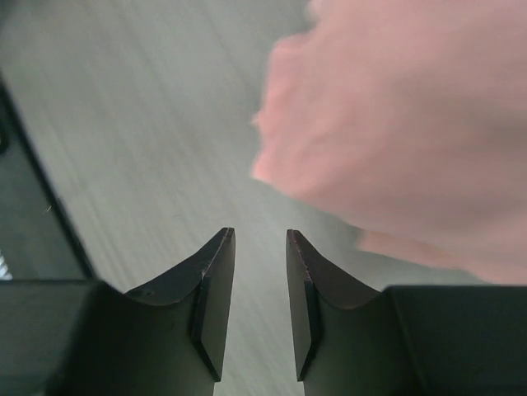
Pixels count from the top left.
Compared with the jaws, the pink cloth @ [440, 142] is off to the right.
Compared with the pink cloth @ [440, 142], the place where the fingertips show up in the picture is lower.
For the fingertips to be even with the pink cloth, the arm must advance 6.3 centimetres.
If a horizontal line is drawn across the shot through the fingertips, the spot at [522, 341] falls below it.
